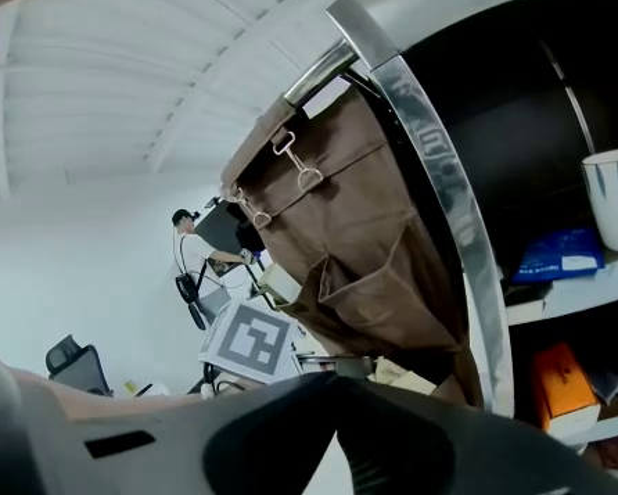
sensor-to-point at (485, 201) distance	395 millimeters
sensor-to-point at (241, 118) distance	2828 millimeters
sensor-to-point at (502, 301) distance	122 millimeters
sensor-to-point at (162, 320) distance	2018 millimeters
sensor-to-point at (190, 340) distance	2150 millimeters
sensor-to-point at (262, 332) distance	179 millimeters
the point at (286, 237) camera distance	285 millimeters
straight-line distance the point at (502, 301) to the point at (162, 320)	2710 millimeters
